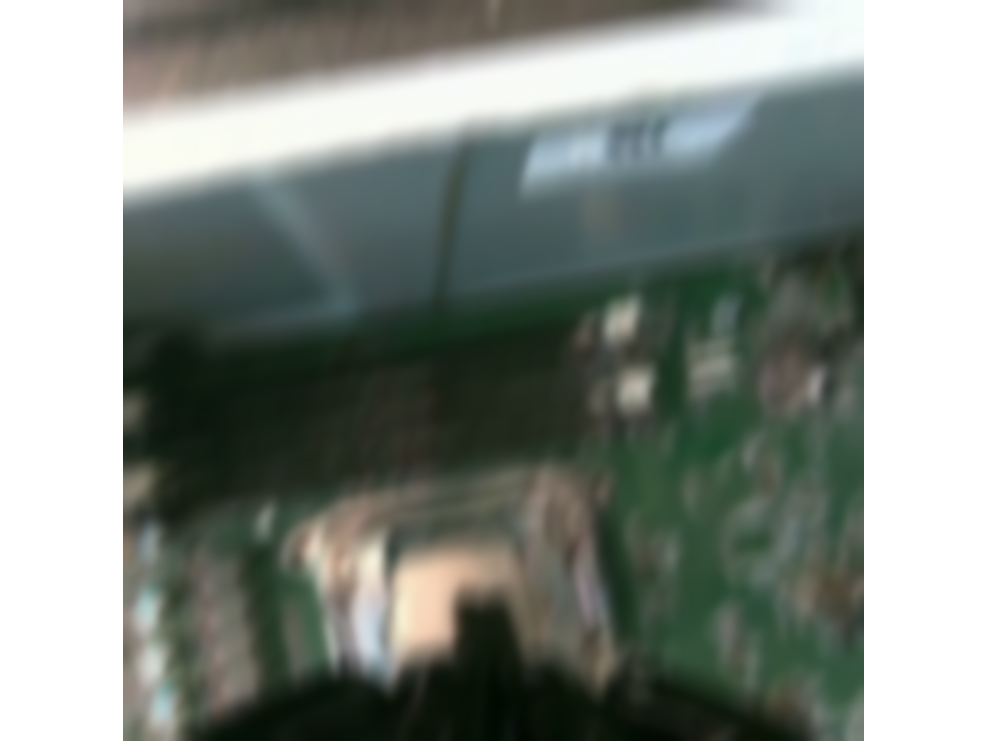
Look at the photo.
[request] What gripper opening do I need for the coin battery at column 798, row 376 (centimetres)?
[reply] 2.3cm
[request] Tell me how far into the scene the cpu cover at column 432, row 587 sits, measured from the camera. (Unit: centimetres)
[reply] 17.9cm
